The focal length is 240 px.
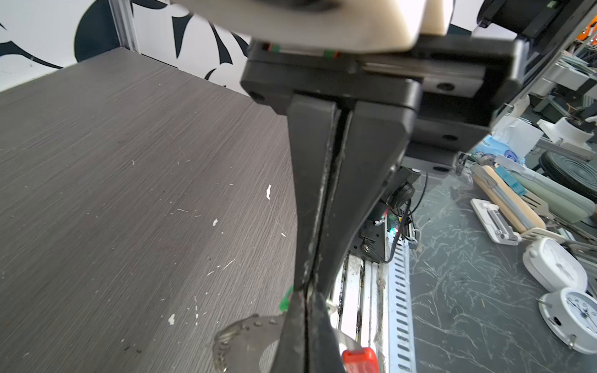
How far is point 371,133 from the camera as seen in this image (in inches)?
3.11

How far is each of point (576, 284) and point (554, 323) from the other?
0.10 m

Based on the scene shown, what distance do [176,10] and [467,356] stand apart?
0.94 meters

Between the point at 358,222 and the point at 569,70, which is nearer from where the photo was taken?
the point at 358,222

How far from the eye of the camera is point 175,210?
1.306 ft

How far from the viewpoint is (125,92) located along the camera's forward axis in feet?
1.83

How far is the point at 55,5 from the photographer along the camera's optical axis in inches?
21.06

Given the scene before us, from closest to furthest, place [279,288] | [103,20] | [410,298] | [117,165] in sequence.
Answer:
[279,288] → [410,298] → [117,165] → [103,20]

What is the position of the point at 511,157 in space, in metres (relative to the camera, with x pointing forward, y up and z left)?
(0.647, 0.076, -0.598)

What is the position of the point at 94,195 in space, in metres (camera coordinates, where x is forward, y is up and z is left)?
(0.384, -0.012, 0.320)

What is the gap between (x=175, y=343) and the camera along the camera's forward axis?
294 mm

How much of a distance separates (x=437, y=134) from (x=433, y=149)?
1.4 centimetres

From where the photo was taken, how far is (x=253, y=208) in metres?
0.43

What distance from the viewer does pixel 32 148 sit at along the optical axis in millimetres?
413

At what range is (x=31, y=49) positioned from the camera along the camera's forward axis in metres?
0.52

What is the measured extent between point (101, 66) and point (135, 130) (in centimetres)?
26.8

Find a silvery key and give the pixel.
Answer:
(240, 341)
